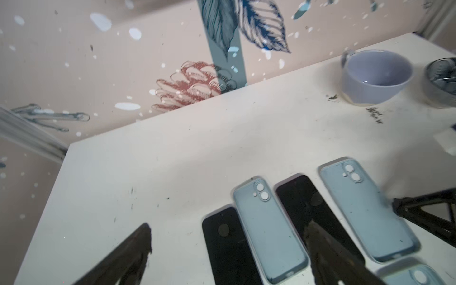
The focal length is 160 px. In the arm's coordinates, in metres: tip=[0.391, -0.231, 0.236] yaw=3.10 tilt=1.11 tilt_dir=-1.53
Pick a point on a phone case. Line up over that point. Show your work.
Phone case: at (388, 239)
Going straight down, the gripper lands at: (247, 253)
Error right in the image ≈ 0.220 m
Error up in the image ≈ 0.012 m
Image right, in the arm's axes = (cos(yaw), sin(yaw)) = (cos(3.10), sin(3.10)) = (-0.999, 0.042)
Image up, in the arm's axes = (-sin(yaw), cos(yaw)) = (-0.042, -0.999)
Move = error right · image right + error up · image up = 0.220 · (-0.999, 0.042) + 0.012 · (-0.042, -0.999) = (-0.220, -0.003) m
Target = tip + move = (0.391, -0.231) + (-0.220, -0.003) = (0.171, -0.234) m
Distance to move = √((-0.220)² + (-0.003)²) = 0.220 m
Lined up to begin with (within 0.02 m)? 0.220 ≥ 0.02, so no
